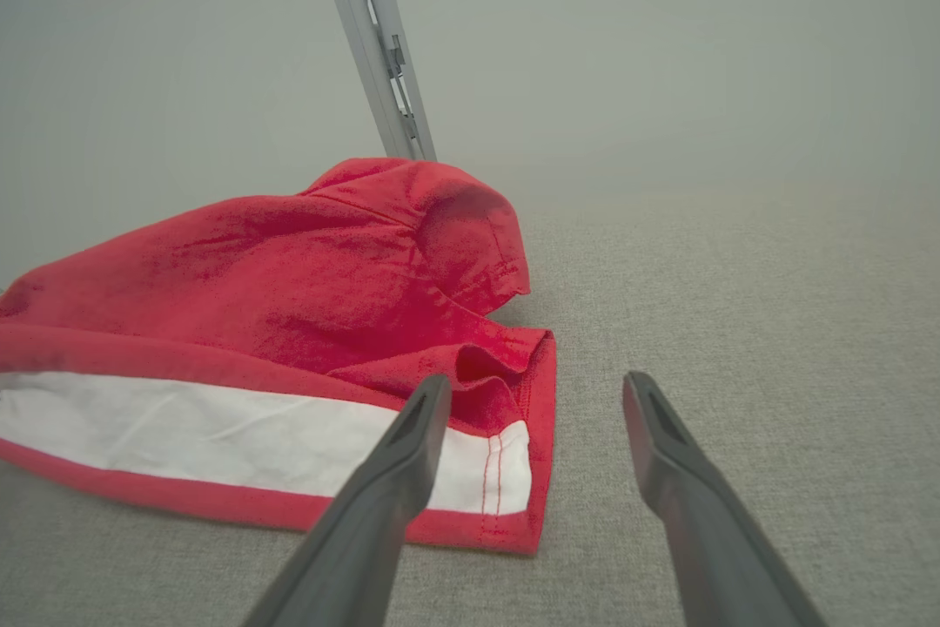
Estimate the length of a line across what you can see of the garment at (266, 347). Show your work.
True size ≈ 13.2 cm
Endpoints: (249, 522), (281, 196)
Apparent size = √((281 - 249)² + (522 - 196)²) = 328 px
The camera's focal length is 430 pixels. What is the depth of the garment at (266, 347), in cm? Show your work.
Depth = focal length × true size / apparent size = 430 × 13.2 / 328 = 17.3 cm
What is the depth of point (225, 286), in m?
0.187
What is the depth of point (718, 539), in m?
0.062
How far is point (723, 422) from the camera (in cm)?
16.8
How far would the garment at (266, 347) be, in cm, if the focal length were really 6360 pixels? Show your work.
Depth = focal length × true size / apparent size = 6360 × 13.2 / 328 = 256.0 cm
